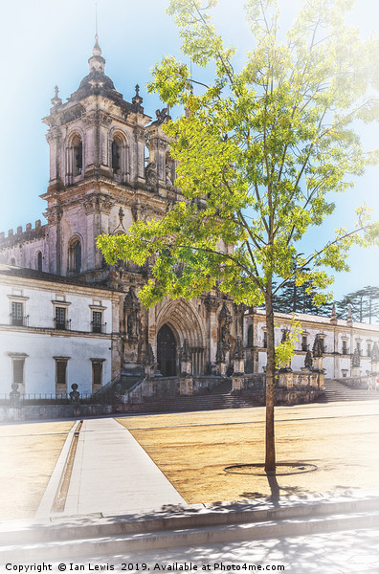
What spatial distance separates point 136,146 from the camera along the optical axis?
51.1 m

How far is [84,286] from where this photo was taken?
41.2m

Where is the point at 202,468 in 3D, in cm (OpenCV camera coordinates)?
(25, 354, 1175)

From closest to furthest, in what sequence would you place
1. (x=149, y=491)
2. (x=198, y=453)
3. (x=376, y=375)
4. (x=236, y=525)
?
(x=236, y=525) → (x=149, y=491) → (x=198, y=453) → (x=376, y=375)

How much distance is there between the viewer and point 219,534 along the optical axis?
22.8ft

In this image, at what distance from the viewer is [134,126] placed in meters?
51.2

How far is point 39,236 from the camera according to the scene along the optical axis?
55.8 metres

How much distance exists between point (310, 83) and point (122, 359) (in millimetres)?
34380

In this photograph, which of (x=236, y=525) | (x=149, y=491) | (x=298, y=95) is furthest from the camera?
(x=298, y=95)

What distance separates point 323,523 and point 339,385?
44.7m

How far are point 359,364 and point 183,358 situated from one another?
96.7 ft

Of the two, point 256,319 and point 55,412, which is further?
point 256,319

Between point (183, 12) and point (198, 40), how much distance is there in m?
0.60

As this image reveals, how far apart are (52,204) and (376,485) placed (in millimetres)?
44717

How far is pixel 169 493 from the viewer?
9047 millimetres

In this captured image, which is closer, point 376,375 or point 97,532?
point 97,532

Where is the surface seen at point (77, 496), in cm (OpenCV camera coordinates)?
(-169, 314, 902)

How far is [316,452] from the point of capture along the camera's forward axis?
45.4 ft

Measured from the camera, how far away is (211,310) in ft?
178

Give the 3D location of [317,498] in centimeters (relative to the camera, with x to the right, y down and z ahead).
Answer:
(174, 288, 818)

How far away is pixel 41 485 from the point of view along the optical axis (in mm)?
10273

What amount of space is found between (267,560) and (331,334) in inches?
2590

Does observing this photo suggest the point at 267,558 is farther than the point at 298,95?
No
